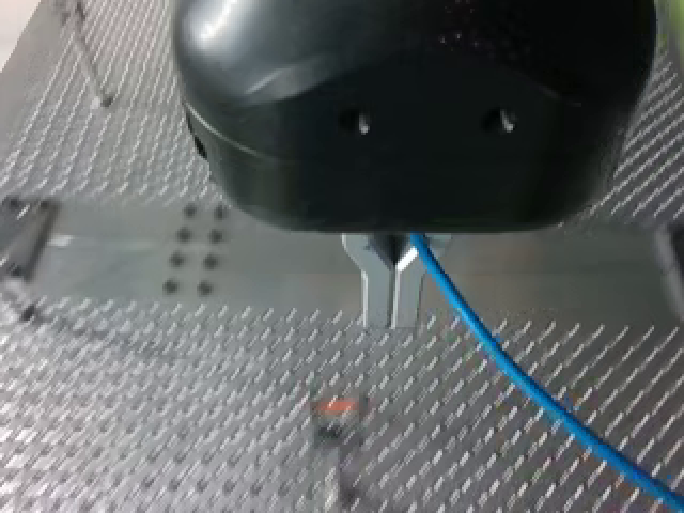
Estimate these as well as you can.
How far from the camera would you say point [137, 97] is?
72.8 centimeters

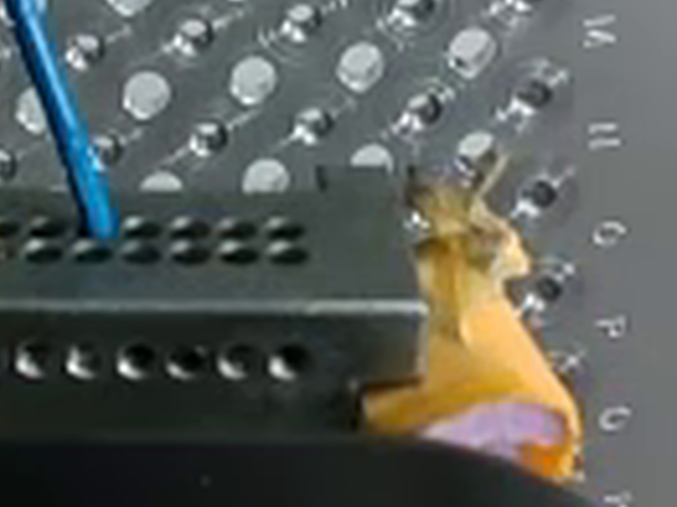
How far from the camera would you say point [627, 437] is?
32.3 centimeters

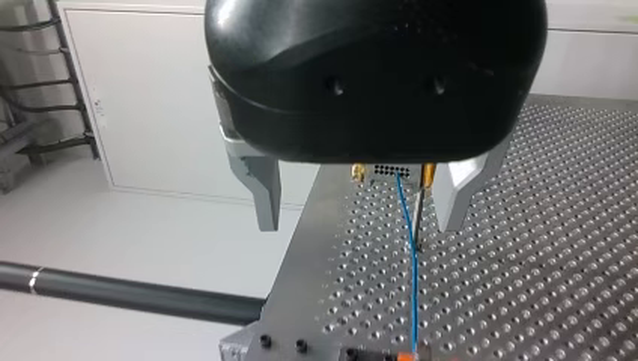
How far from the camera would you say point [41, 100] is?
192.1 centimeters

